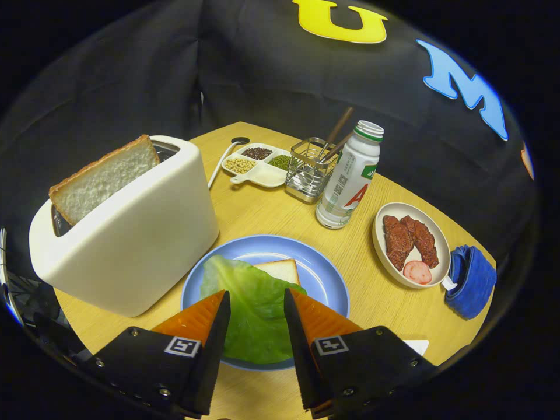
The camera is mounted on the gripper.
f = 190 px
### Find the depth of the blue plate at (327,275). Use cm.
Looks like 22.6 cm.

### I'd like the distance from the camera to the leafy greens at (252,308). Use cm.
Roughly 14.4 cm from the viewpoint.

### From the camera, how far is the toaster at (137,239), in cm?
It's about 13.1 cm away.

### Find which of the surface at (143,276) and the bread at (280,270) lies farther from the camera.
Looks like the bread at (280,270).

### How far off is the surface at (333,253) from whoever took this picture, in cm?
I'd estimate 27.6 cm.

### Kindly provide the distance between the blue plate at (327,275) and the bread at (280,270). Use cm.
6.3 cm

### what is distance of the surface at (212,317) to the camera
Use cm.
9.0 cm or so.

